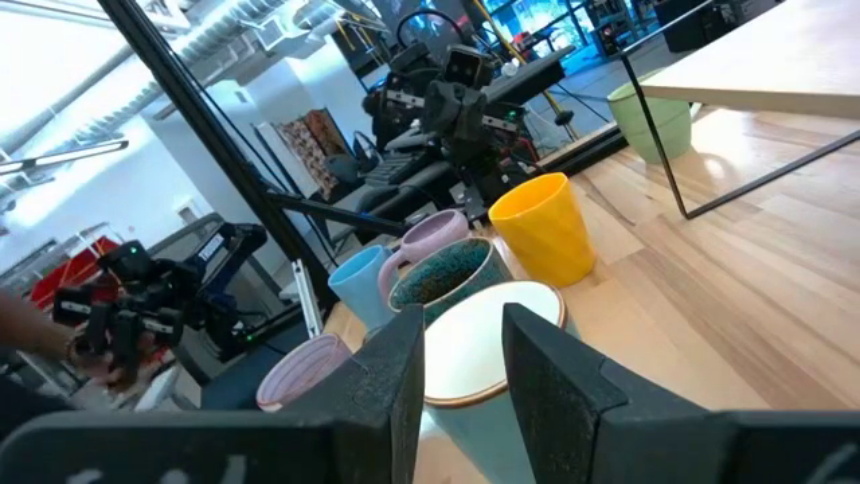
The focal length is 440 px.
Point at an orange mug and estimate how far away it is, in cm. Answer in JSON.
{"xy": [535, 217], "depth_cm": 42.5}
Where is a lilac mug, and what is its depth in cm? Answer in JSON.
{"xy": [444, 227], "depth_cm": 49.7}
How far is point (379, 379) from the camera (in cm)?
6.7
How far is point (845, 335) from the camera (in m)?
0.249
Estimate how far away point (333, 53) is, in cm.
418.5
